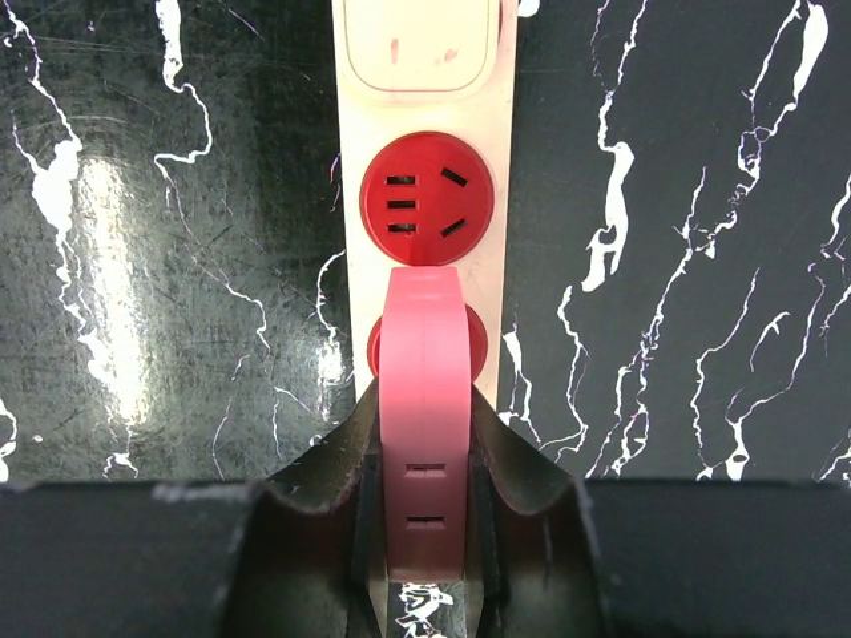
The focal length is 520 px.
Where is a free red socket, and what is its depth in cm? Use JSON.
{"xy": [427, 189], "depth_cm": 14.1}
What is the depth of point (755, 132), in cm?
17.8
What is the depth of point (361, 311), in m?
0.163
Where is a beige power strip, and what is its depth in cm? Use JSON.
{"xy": [423, 65], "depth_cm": 12.6}
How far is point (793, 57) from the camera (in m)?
0.170
